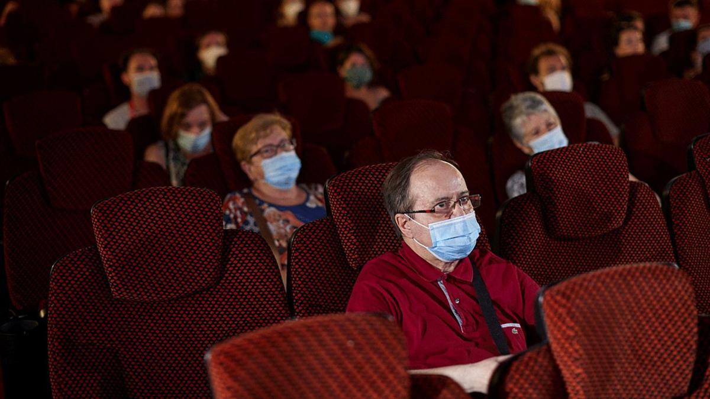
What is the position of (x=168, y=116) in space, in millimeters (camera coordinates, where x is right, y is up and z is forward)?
(-875, 388, 3859)

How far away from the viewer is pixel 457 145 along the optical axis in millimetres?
3422

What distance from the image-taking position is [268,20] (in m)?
7.55

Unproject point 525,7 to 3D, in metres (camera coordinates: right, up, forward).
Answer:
(1.46, 1.65, 7.05)

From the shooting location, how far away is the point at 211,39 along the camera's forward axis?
18.0ft

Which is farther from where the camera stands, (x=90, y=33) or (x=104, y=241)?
(x=90, y=33)

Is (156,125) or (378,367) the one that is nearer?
(378,367)

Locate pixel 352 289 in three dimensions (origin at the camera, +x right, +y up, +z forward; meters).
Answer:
(-0.01, -0.23, 2.12)

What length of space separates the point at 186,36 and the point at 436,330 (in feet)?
14.3

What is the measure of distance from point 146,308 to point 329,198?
1.75 feet

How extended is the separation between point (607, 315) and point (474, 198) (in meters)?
0.62

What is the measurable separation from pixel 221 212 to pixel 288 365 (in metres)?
0.77

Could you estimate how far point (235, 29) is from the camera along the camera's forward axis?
22.1ft

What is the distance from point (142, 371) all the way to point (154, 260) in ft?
0.88

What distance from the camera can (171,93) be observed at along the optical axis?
415 centimetres

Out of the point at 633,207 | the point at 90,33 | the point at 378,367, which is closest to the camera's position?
the point at 378,367

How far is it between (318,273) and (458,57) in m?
3.98

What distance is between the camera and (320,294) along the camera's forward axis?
2.10 metres

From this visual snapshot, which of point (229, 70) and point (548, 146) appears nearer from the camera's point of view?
point (548, 146)

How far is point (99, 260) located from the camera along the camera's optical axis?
6.47ft

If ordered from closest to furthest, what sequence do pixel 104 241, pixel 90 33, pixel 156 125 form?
1. pixel 104 241
2. pixel 156 125
3. pixel 90 33

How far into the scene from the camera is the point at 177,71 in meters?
5.61

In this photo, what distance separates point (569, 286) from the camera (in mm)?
1537
